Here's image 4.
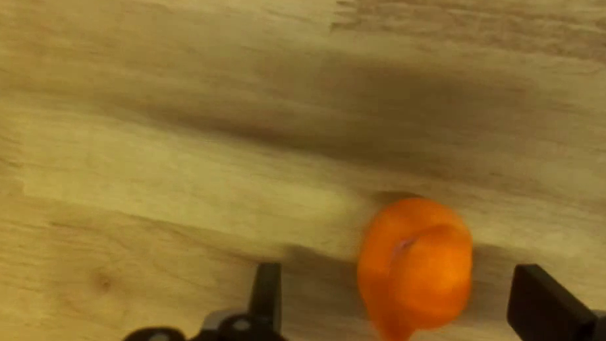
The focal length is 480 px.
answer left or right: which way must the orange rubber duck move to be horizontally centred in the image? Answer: left
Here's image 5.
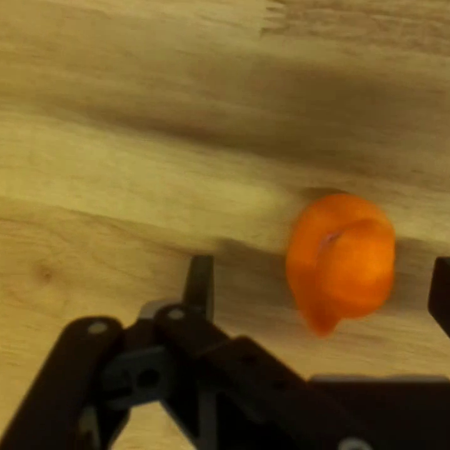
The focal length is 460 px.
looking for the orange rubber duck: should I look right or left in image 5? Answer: right
